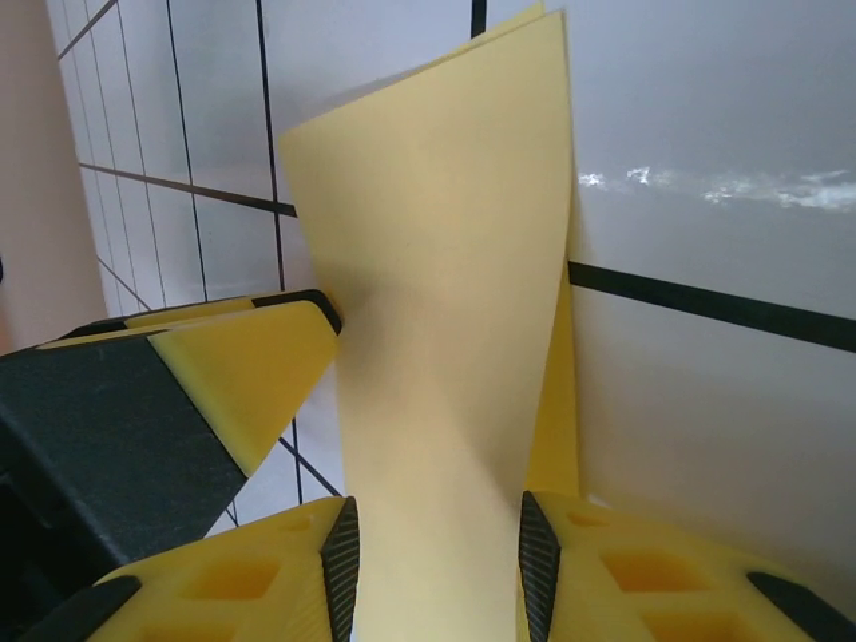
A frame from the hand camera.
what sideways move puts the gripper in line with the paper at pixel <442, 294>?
0.001 m to the right.
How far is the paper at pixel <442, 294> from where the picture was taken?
Around 0.122 m.
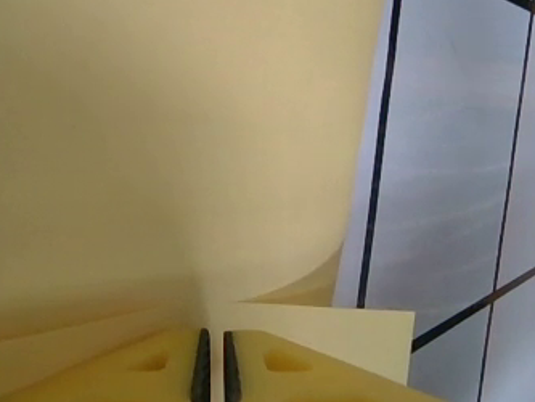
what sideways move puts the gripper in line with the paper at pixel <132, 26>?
0.011 m to the left.
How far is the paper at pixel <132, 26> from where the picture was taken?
Around 0.084 m.
